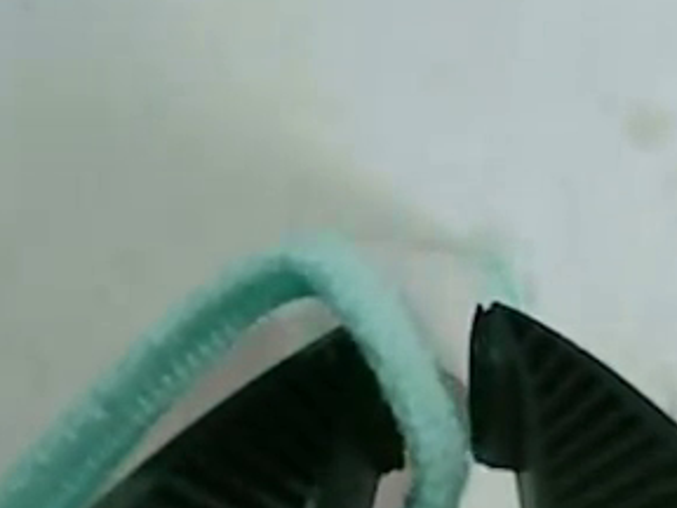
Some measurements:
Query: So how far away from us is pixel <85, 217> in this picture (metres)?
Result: about 0.317 metres
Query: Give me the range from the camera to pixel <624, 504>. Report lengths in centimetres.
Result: about 9.8 centimetres
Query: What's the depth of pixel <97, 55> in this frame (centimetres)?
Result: about 32.4 centimetres
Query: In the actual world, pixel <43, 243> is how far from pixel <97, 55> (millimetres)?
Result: about 57 millimetres
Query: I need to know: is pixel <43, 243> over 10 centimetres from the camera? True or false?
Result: true
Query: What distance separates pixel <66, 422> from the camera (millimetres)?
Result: about 308 millimetres
